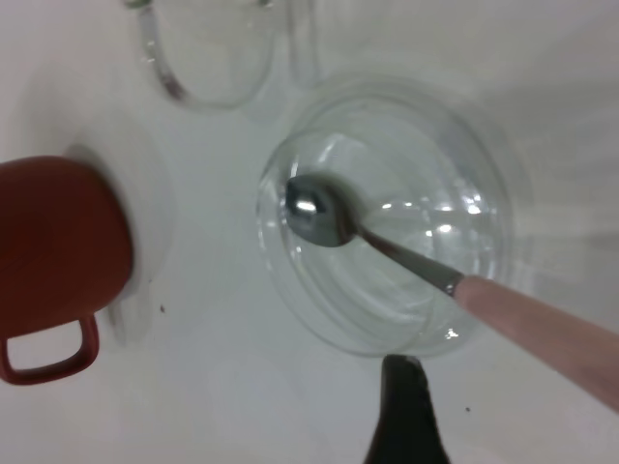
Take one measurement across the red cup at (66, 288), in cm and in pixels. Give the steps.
Physical size ≈ 12.4 cm
Endpoints: (66, 159), (66, 376)
Size in the image = 376 - 159 = 217 px
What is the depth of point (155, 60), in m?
0.256
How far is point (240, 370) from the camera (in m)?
0.281
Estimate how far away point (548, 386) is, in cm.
17.0
